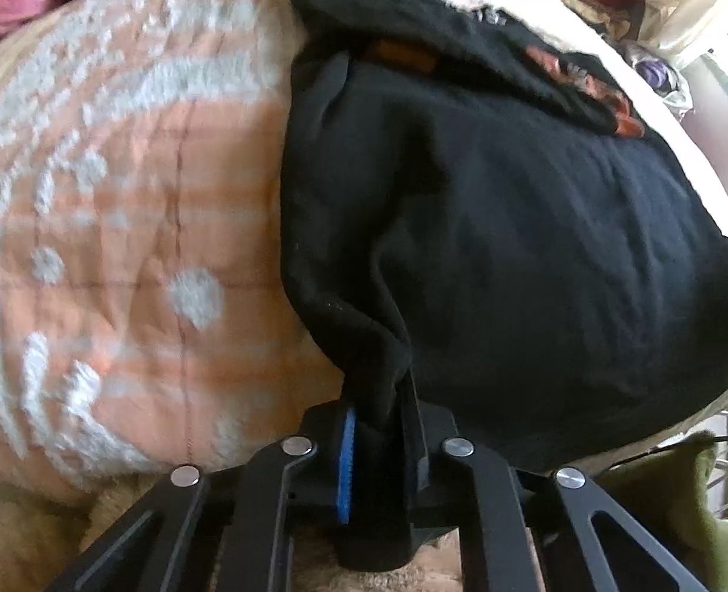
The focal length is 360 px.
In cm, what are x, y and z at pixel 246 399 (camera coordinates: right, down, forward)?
(-4.1, 3.6, 11.9)

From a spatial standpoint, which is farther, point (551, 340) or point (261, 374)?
point (551, 340)

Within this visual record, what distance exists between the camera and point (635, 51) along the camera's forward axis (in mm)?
1004

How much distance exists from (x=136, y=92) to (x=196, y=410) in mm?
180

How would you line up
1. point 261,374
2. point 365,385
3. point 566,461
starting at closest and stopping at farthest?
point 365,385, point 261,374, point 566,461

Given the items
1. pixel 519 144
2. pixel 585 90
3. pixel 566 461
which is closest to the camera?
pixel 566 461

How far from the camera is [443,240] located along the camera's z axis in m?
0.142

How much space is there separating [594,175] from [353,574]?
0.868ft

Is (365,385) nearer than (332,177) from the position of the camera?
Yes

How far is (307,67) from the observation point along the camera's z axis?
0.583 ft

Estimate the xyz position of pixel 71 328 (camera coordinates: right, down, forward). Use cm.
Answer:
(-11.6, 1.3, 10.7)

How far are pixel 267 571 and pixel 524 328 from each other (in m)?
0.138

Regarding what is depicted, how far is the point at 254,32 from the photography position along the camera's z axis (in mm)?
204

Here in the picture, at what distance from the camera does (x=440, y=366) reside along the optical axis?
0.132 meters

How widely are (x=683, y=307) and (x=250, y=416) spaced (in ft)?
0.948

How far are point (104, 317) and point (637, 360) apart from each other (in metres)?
0.268

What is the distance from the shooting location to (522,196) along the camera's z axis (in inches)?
6.58

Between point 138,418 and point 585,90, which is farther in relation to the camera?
point 585,90

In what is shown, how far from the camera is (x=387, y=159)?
0.472 feet

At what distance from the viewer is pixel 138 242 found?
0.412ft

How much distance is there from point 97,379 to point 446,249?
14.5cm

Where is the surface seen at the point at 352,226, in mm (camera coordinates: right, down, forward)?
(-4, -26, 133)

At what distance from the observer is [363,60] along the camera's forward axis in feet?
0.607
